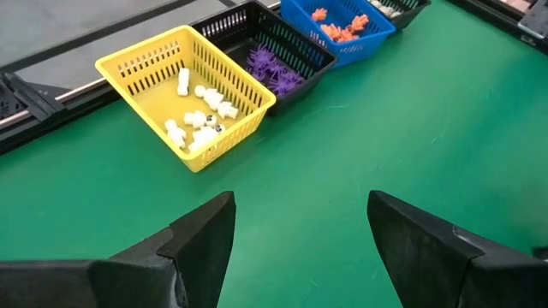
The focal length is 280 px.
the yellow bin @ [190, 94] left/right of gripper: left
the yellow bin @ [190, 94] approach depth from the jaw tips: 23.7 centimeters
